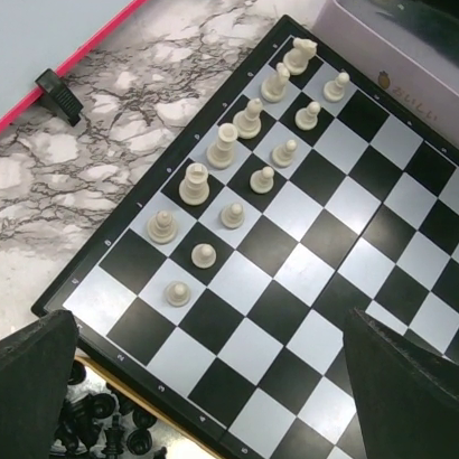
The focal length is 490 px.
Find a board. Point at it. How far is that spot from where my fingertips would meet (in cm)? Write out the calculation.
Where the fingertips would meet: at (208, 321), depth ≈ 14.9 cm
Board: at (386, 232), depth ≈ 34.6 cm
Ahead = object depth - fingertip depth = 34.6 - 14.9 = 19.7 cm
Right of the fingertips ≈ 11.8 cm
Down from the fingertips ≈ -3.8 cm
Straight-line distance = √(ahead² + right² + down²) = √(19.7² + 11.8² + (-3.8)²) = 23.3 cm
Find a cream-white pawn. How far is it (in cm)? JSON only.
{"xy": [305, 120], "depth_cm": 34.3}
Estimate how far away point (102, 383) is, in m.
0.305
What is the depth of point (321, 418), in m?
0.314
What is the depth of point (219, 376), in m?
0.308
